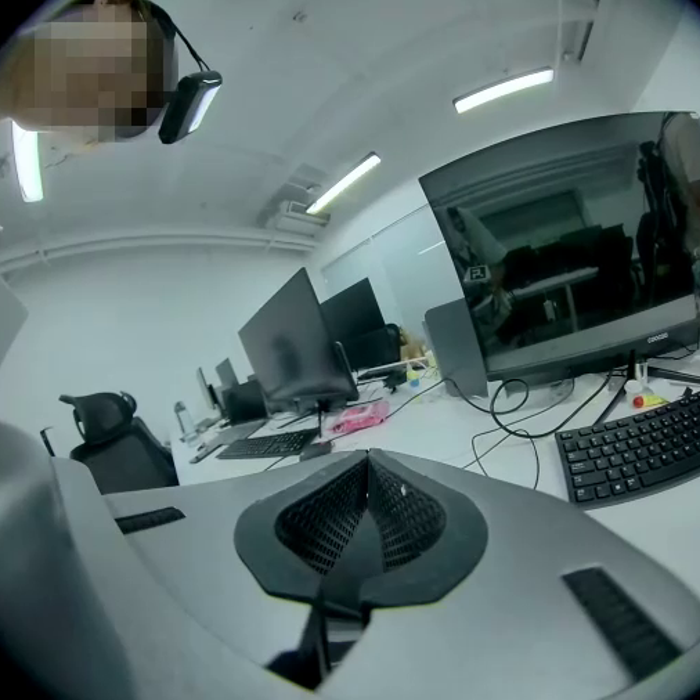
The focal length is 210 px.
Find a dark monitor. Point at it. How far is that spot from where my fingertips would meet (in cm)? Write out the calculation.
Where the fingertips would meet: at (356, 447), depth ≈ 10.7 cm
Dark monitor: at (295, 357), depth ≈ 63.9 cm
Forward = object depth - fingertip depth = 63.9 - 10.7 = 53.2 cm
Right of the fingertips ≈ -22.7 cm
Down from the fingertips ≈ -2.8 cm
Distance = √(forward² + right² + down²) = √(53.2² + (-22.7)² + (-2.8)²) = 57.9 cm
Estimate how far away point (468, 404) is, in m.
0.477
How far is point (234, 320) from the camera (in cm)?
246.8
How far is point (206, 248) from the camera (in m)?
2.275
